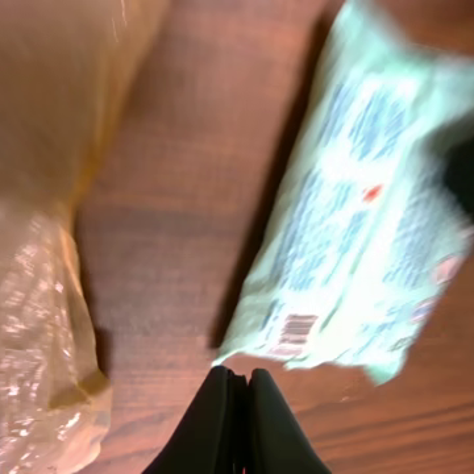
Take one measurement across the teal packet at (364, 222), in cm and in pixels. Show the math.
Physical size ≈ 12.9 cm
Endpoints: (300, 366), (441, 52)
Size in the image = sqrt((441 - 300)^2 + (366 - 52)^2) = 344 px
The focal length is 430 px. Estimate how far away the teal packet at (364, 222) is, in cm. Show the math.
Distance = focal length * physical size / size in the image = 430 * 12.9 / 344 = 16.1 cm
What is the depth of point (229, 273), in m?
0.158
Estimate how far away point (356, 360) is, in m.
0.188
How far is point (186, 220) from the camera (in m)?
0.146
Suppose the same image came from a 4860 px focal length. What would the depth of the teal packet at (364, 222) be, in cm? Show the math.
Distance = focal length * physical size / size in the image = 4860 * 12.9 / 344 = 182.2 cm
